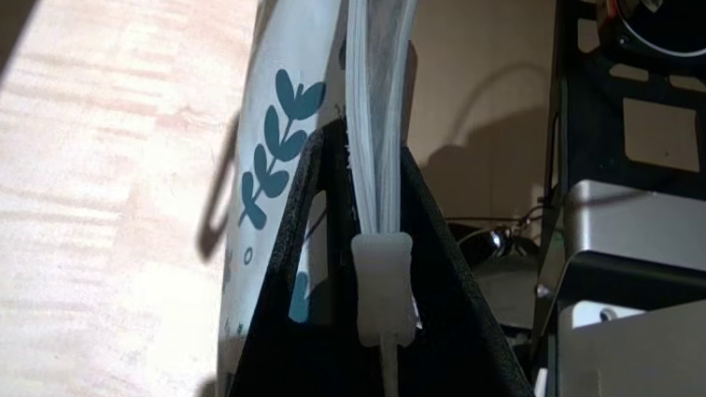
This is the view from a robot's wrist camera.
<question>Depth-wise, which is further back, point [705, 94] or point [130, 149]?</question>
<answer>Point [705, 94].</answer>
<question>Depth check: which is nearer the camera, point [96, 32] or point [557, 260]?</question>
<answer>Point [96, 32].</answer>
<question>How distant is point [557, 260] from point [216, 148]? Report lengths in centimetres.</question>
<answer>26.5 cm.</answer>
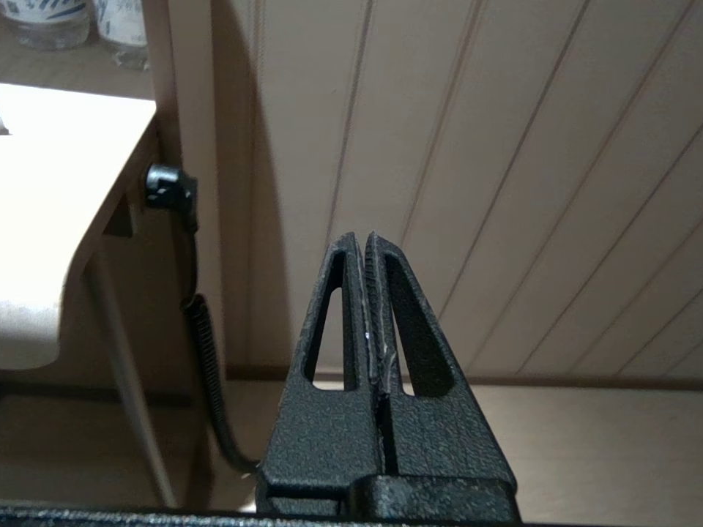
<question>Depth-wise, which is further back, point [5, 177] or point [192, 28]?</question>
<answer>Point [192, 28].</answer>
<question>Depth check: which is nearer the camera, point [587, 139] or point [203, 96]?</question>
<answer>Point [203, 96].</answer>
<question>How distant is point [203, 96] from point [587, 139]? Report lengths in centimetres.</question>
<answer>51.3 cm.</answer>
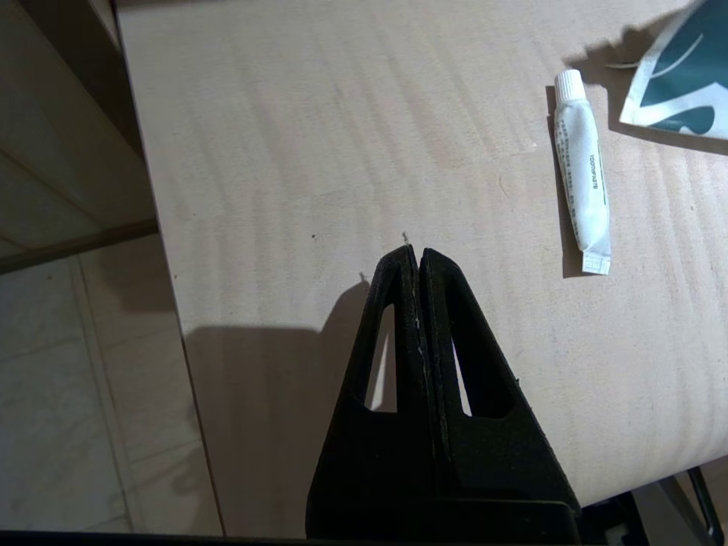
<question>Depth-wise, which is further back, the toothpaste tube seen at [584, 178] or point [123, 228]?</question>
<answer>Point [123, 228].</answer>
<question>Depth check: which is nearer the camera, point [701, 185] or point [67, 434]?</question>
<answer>Point [701, 185].</answer>
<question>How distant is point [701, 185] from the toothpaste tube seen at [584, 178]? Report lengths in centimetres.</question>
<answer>5.6 cm.</answer>
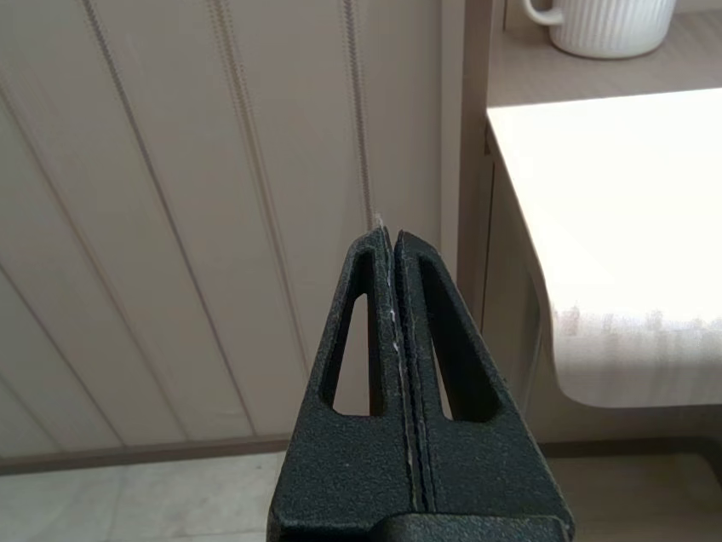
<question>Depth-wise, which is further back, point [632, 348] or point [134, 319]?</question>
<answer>Point [134, 319].</answer>
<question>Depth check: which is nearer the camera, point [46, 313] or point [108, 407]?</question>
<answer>Point [46, 313].</answer>
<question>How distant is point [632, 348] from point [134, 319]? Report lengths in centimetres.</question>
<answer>75.0 cm.</answer>
